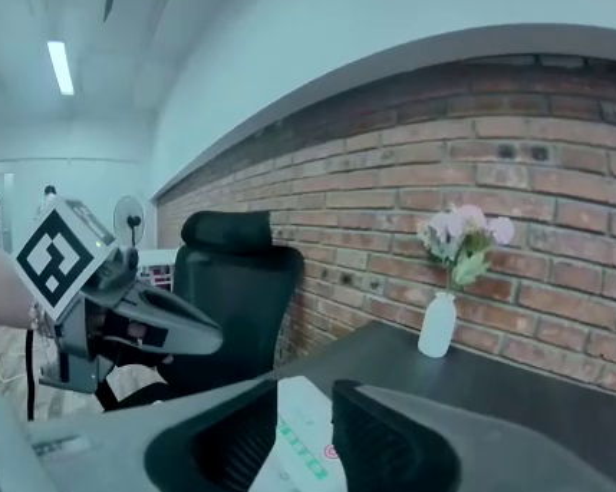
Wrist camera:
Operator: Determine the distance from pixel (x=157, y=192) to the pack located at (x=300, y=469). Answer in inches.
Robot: 132 in.
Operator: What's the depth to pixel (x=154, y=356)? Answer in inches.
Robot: 7 in.
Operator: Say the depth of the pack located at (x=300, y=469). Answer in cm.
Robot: 14 cm.
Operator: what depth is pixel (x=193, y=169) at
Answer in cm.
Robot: 163 cm.
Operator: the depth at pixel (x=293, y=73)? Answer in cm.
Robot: 62 cm.
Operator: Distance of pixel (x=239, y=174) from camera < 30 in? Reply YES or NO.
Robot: NO.
